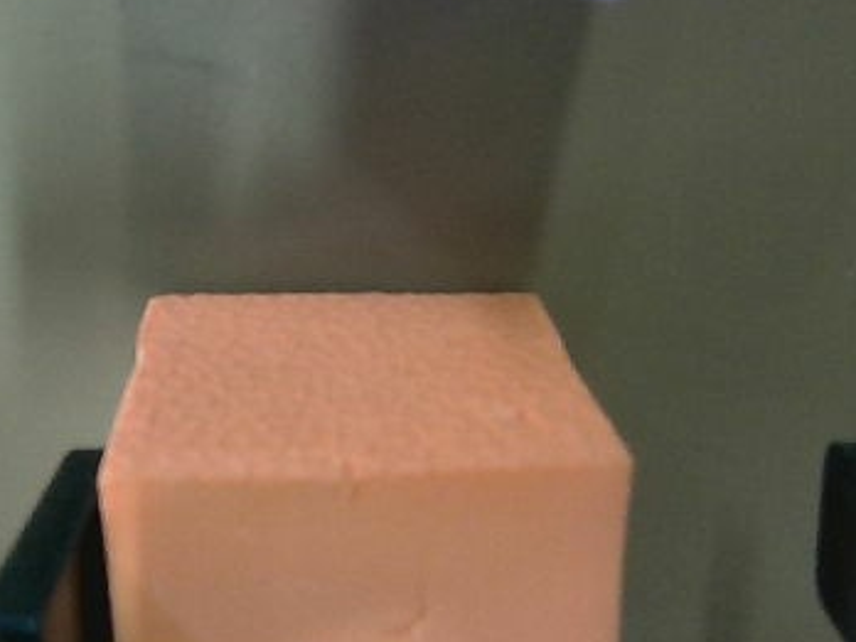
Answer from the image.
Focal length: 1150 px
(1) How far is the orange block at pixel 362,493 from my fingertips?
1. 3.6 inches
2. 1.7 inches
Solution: 2
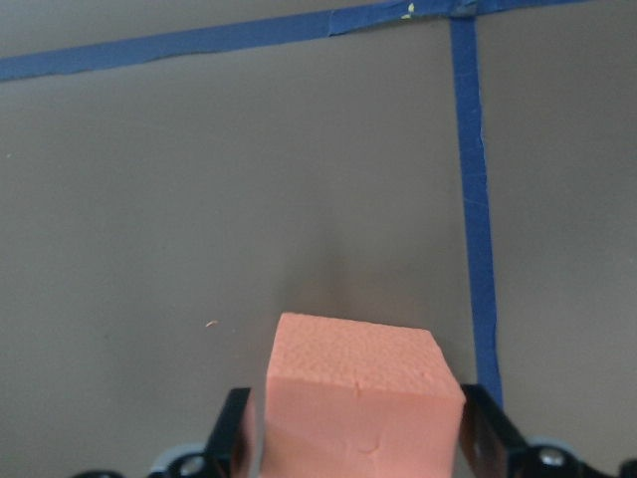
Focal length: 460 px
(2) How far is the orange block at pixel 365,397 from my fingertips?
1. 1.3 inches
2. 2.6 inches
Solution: 1
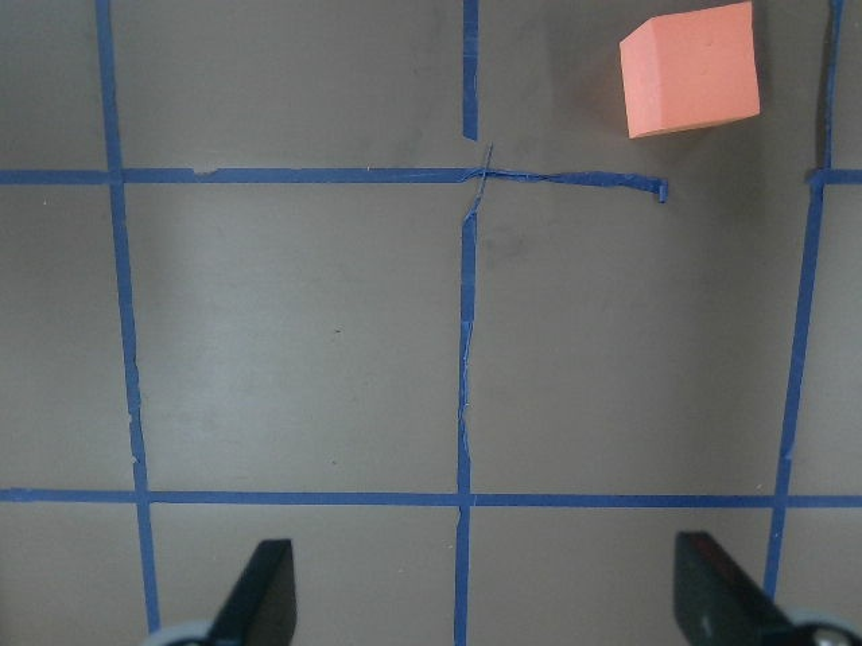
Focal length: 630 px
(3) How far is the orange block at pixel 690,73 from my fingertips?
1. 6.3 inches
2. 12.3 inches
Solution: 2
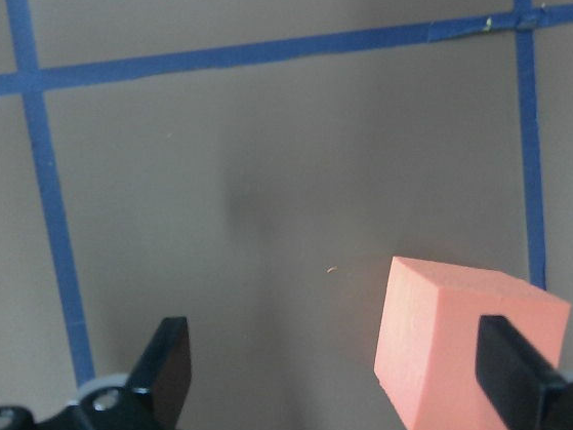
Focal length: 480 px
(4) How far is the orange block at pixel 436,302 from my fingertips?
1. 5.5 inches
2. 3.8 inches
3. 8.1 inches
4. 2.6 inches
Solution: 4
